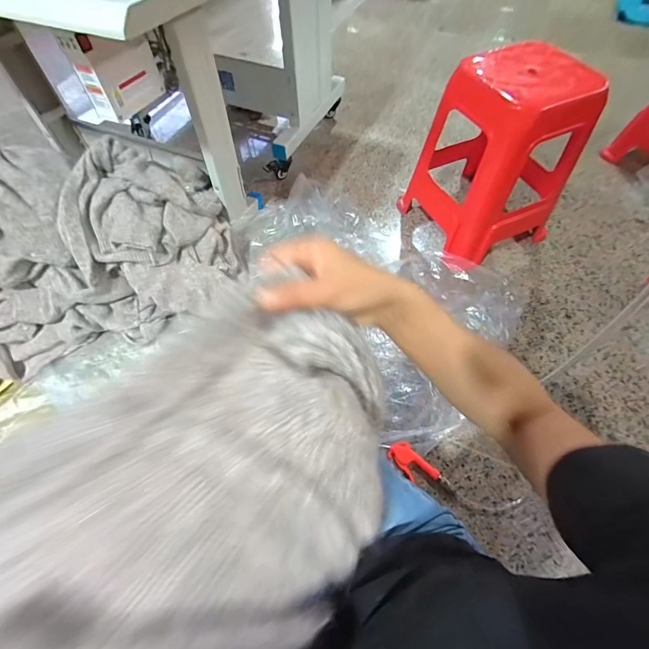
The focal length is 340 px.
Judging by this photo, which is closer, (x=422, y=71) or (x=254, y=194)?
(x=254, y=194)

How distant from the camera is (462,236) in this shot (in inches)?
41.93

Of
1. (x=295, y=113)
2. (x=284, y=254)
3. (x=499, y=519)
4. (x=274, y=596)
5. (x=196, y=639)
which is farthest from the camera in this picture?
(x=295, y=113)

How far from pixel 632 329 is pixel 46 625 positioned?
1.317m

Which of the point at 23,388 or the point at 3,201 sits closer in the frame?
the point at 3,201

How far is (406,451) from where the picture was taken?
862 mm

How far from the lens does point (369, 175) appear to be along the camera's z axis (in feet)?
4.474

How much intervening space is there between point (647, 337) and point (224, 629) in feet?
4.111

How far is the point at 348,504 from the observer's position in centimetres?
20.8

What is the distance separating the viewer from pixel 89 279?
0.939 meters

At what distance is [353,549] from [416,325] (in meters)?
0.183

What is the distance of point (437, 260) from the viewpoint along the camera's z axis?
3.677 feet

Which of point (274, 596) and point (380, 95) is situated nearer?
point (274, 596)

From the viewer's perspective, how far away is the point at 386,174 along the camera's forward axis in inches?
54.68

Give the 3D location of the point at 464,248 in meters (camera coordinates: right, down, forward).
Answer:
(0.445, -0.243, 1.084)

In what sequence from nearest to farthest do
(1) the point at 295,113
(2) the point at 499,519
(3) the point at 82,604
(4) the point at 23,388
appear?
(3) the point at 82,604 < (2) the point at 499,519 < (4) the point at 23,388 < (1) the point at 295,113

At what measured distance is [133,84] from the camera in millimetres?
764

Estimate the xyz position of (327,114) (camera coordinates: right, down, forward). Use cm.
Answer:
(1.3, -91.4, 148.3)

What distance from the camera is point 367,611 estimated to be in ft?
1.168

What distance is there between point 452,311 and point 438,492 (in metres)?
0.522

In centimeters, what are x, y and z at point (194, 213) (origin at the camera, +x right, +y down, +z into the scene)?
(-39.5, -33.6, 103.3)

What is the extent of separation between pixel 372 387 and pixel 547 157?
147.7 cm

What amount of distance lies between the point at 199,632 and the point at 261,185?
1367mm
